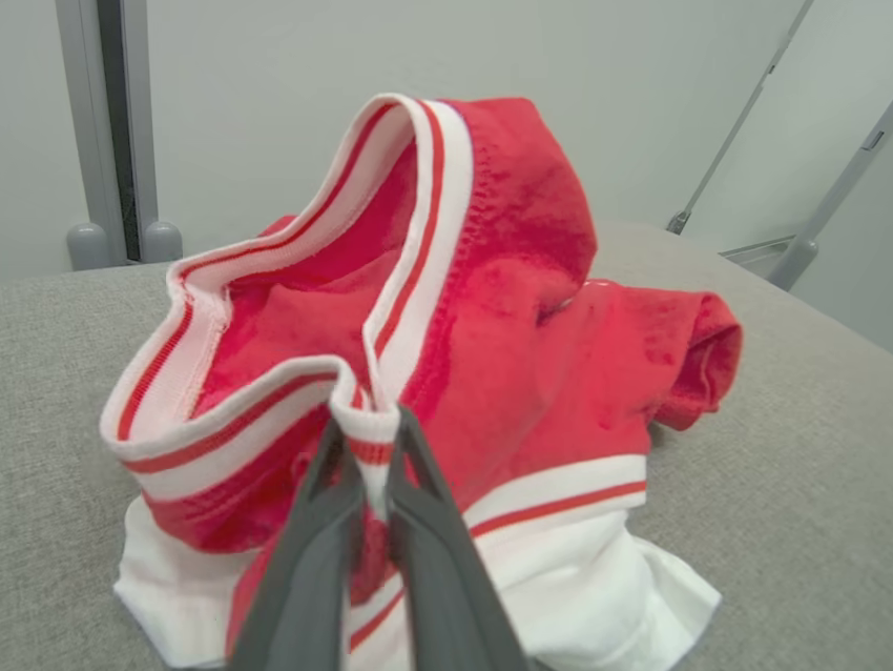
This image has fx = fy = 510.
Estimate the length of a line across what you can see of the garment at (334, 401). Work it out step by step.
Real size: about 16.8 cm
Edges: (118, 383), (646, 428)
Size in the image = sqrt((646 - 118)^2 + (428 - 383)^2) = 530 px
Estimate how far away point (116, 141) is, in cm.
49.8
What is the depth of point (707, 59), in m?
0.793
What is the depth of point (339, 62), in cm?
53.8
